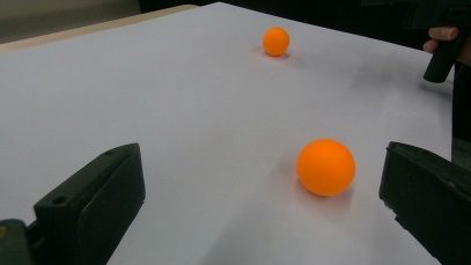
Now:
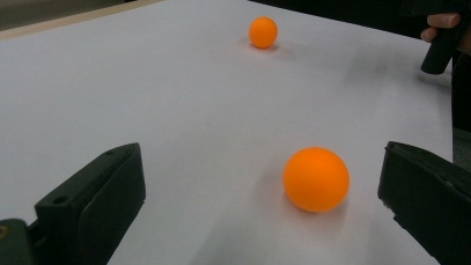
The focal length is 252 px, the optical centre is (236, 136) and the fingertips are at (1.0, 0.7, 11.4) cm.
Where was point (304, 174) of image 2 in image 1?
[316, 161]
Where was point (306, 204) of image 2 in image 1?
[317, 188]
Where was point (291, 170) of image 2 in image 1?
[303, 159]
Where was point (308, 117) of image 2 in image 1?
[318, 117]
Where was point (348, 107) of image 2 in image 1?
[355, 110]
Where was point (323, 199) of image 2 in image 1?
[332, 184]
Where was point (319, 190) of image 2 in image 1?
[329, 174]
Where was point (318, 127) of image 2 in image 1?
[327, 127]
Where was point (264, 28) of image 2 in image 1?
[277, 37]
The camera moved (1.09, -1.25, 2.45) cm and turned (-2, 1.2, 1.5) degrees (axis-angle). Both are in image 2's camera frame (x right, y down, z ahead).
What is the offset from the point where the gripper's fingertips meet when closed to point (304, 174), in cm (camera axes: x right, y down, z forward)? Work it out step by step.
In image 1: (316, 161)
Lens distortion: small
Without the rotation = (316, 161) rotated by (2, -1.2, -1.5) degrees = (311, 150)
Disparity in y = 150 - 174 = -24 px
Pixels from centre = 150 - 136 = 14 px
Depth = (focal length * move down - pixels from centre * move ahead) / disparity = (252 * (-1.25) - 14 * 2.45) / (-24) = (-315 - 34.3) / (-24) = -349.3 / (-24) = 14.6 cm
Right of the camera = (x - centre x) * depth / focal length = (304 - 236) * 14.6 / 252 = 3.9 cm
Down from the camera = (y - centre y) * depth / focal length = (174 - 136) * 14.6 / 252 = 2.2 cm
From the fingertips = (right, down, depth) - fingertips = (3.9, 2.2, 14.6) - (1.0, 0.7, 11.4) = (2.9, 1.5, 3.2) cm
Between the fingers? no
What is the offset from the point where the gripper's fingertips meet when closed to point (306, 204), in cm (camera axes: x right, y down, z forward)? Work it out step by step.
In image 1: (317, 188)
Lens distortion: small
Without the rotation = (317, 188) rotated by (2, -1.2, -1.5) degrees = (312, 177)
Disparity in y = 177 - 204 = -27 px
Pixels from centre = 177 - 136 = 41 px
Depth = (focal length * move down - pixels from centre * move ahead) / disparity = (252 * (-1.25) - 41 * 2.45) / (-27) = (-315 - 100.45) / (-27) = -415.45 / (-27) = 15.4 cm
Right of the camera = (x - centre x) * depth / focal length = (306 - 236) * 15.4 / 252 = 4.3 cm
Down from the camera = (y - centre y) * depth / focal length = (204 - 136) * 15.4 / 252 = 4.2 cm
From the fingertips = (right, down, depth) - fingertips = (4.3, 4.2, 15.4) - (1.0, 0.7, 11.4) = (3.3, 3.5, 4.0) cm
Between the fingers? no
